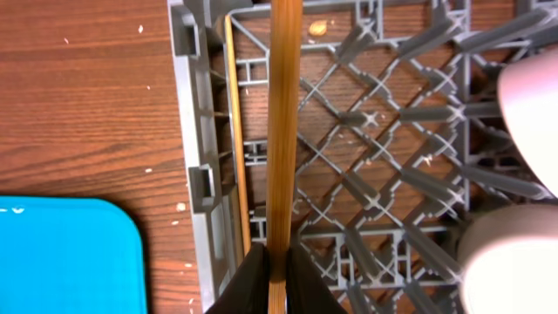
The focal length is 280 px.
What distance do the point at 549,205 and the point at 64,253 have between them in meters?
0.43

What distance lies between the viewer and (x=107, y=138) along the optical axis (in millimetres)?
276

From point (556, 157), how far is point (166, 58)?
29.7 cm

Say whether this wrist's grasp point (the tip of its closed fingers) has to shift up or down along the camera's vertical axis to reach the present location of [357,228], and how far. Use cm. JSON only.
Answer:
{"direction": "down", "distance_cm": 3.2}

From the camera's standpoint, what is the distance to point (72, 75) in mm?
270

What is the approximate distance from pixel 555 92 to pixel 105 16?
347 millimetres

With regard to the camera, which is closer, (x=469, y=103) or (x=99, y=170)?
(x=469, y=103)

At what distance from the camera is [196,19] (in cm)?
18.2

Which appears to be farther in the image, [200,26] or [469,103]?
[469,103]

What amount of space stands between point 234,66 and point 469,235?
9.26 inches

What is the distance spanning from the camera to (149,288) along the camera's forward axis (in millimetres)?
292

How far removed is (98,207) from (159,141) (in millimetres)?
91

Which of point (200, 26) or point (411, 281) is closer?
point (200, 26)

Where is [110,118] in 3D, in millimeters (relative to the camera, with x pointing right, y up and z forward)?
(-162, 37, 273)

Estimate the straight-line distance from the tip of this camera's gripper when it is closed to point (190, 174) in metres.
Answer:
0.10

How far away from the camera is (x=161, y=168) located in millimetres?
276

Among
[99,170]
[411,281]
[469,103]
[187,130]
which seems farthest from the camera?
[99,170]

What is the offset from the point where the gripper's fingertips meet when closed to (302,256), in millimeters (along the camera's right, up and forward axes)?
(8, 5, -12)

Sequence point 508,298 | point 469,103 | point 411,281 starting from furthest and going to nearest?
point 411,281 → point 469,103 → point 508,298

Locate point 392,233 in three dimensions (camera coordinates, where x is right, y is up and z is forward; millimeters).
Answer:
(106, -71, 257)

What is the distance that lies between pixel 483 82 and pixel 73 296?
0.45 metres

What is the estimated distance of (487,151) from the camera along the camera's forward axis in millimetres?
246

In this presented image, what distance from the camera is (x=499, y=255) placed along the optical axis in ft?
0.62

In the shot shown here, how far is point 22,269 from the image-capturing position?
29.4 centimetres

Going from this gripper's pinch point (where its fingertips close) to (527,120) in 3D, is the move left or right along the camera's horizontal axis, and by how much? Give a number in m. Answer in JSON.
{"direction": "right", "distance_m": 0.150}

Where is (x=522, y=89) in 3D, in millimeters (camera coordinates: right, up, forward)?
(153, 41, 174)

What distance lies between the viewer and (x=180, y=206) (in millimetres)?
280
